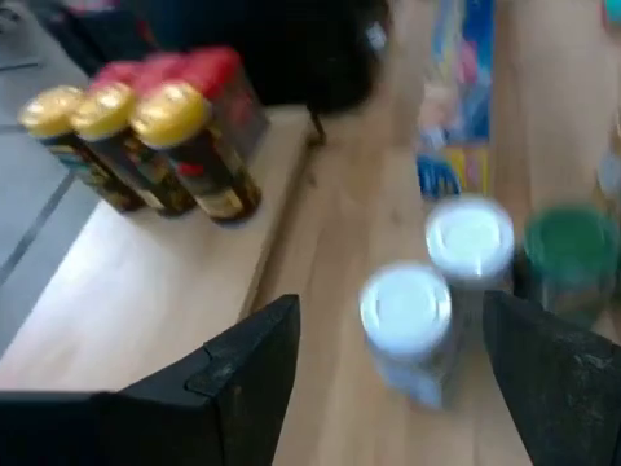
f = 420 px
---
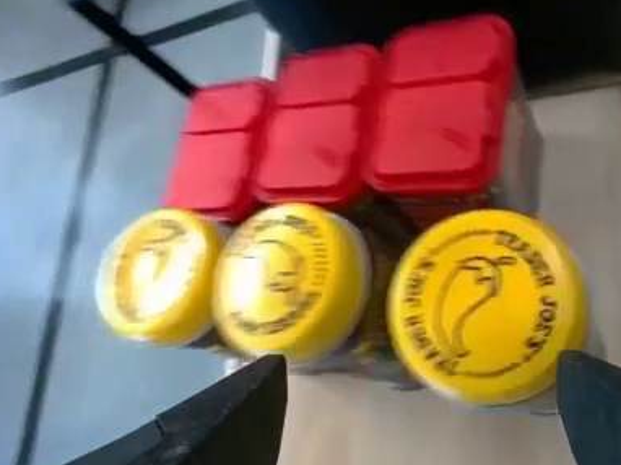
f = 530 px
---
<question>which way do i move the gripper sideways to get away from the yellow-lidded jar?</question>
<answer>left</answer>
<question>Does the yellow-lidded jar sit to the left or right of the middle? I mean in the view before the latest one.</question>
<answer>left</answer>
